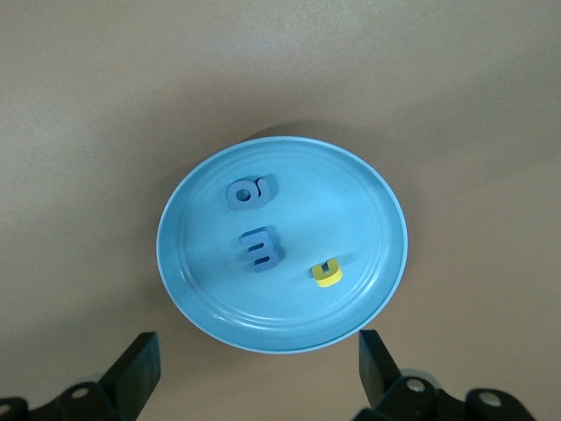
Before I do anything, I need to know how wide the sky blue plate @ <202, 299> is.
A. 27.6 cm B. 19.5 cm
B
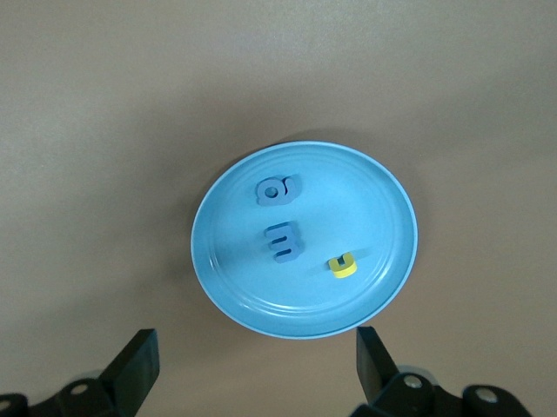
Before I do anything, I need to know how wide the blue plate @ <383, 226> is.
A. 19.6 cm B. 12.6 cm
A
